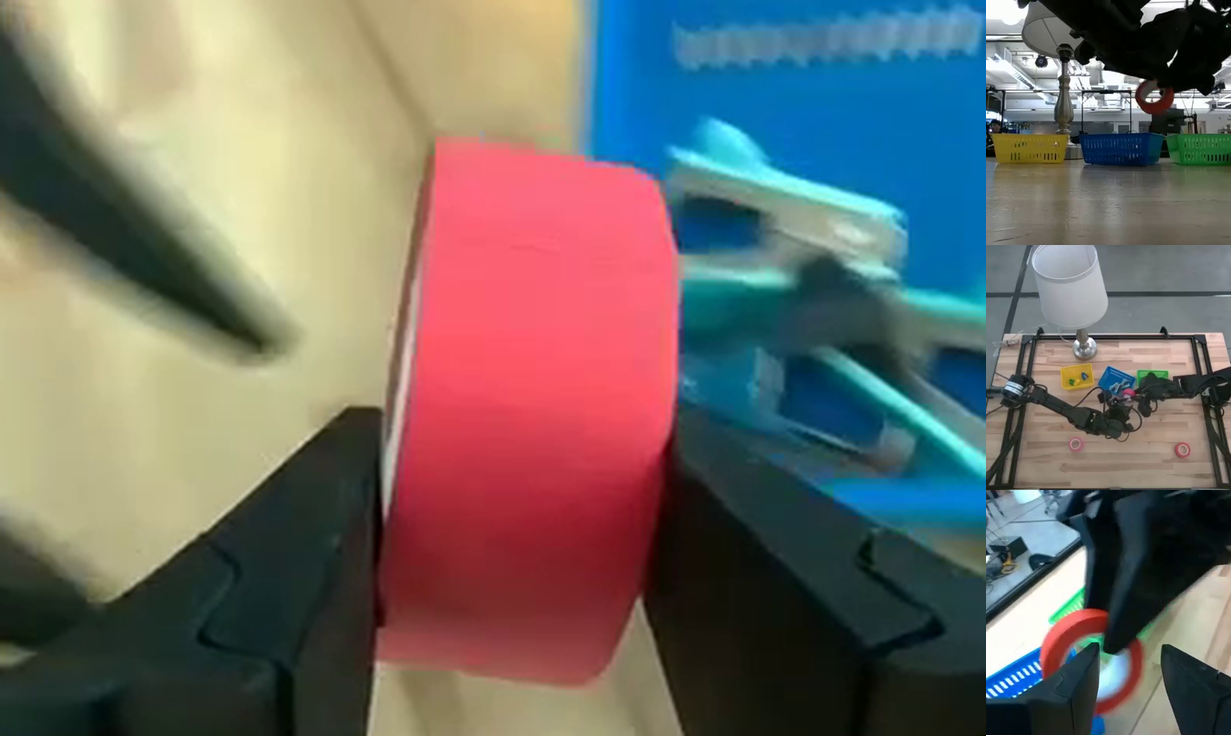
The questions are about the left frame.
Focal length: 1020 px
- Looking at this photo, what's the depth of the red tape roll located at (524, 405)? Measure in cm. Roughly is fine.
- The camera is separated from the red tape roll located at (524, 405) by 9 cm.
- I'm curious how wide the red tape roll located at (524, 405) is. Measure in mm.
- To grasp the red tape roll located at (524, 405), the gripper must open about 25 mm.
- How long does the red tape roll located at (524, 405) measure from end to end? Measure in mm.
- Taking its longest dimension, the red tape roll located at (524, 405) measures about 54 mm.
